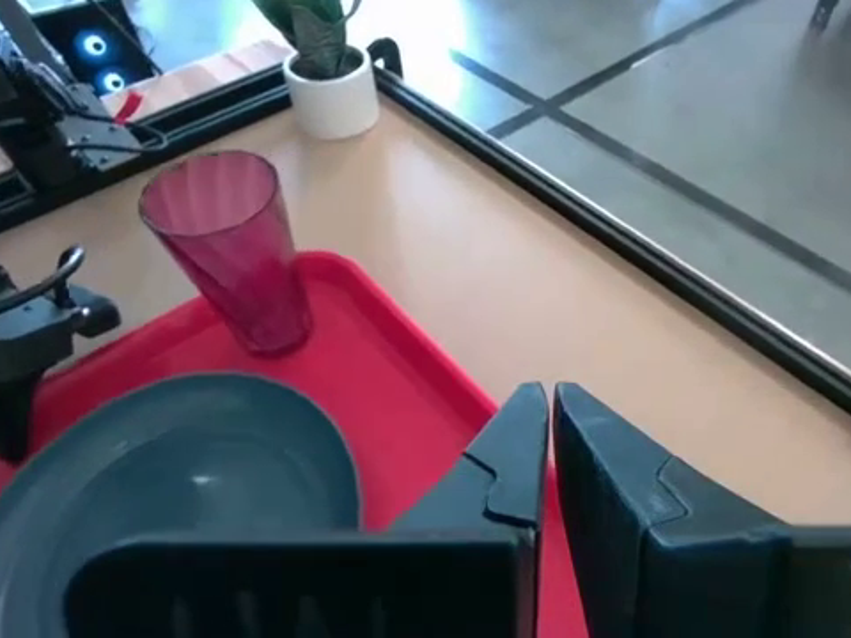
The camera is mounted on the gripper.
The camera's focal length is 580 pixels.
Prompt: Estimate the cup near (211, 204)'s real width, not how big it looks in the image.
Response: about 3.2 inches

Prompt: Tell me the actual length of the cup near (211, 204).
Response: about 6.0 inches

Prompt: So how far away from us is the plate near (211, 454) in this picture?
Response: about 16.1 inches

